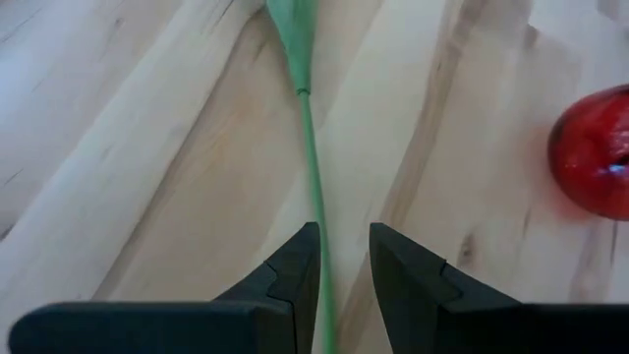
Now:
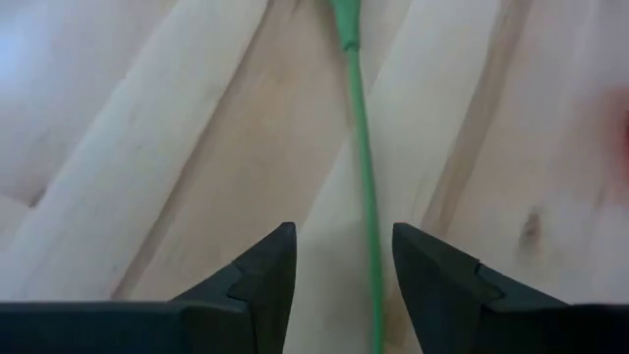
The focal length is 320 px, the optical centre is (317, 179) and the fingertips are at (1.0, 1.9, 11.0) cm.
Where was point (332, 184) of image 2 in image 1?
[286, 212]
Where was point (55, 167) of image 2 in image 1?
[26, 203]
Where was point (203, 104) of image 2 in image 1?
[170, 141]
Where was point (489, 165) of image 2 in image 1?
[429, 192]
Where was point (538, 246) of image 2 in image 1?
[474, 263]
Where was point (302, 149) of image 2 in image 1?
[259, 182]
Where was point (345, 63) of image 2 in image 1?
[298, 105]
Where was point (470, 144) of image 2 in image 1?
[411, 173]
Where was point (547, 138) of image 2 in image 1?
[480, 167]
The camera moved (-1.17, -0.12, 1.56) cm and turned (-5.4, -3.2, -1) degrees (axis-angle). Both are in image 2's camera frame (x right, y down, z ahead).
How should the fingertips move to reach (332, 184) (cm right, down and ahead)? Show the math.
Same point in image 1: (286, 212)
Lens distortion: small
Without the rotation = (286, 212) rotated by (5.4, 3.2, 1) degrees = (304, 181)
Shift in x = 304 - 332 = -28 px
Pixels from centre = 304 - 317 = -13 px
Depth = (focal length · move right - pixels from centre · move ahead) / shift = (320 · (-1.17) - (-13) · 1.56) / (-28) = (-374.4 - (-20.28)) / (-28) = -354.12 / (-28) = 12.6 cm
Right of the camera = (x - centre x) · depth / focal length = (332 - 317) · 12.6 / 320 = 0.6 cm
Down from the camera = (y - centre y) · depth / focal length = (184 - 179) · 12.6 / 320 = 0.2 cm
From the fingertips = (right, down, depth) - fingertips = (0.6, 0.2, 12.6) - (1.0, 1.9, 11.0) = (-0.4, -1.7, 1.6) cm
Between the fingers? no
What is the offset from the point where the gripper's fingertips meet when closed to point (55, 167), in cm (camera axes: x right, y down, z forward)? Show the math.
Same point in image 1: (26, 203)
Lens distortion: small
Without the rotation = (26, 203) rotated by (5.4, 3.2, 1) degrees = (57, 168)
Shift in x = 57 - 55 = 2 px, too small to triangulate
Estimated depth ≈ 11.3 cm
Right of the camera ≈ -9.4 cm
Down from the camera ≈ -0.4 cm
From the fingertips = (right, down, depth) - fingertips = (-9.4, -0.4, 11.3) - (1.0, 1.9, 11.0) = (-10.4, -2.3, 0.3) cm
Between the fingers? no
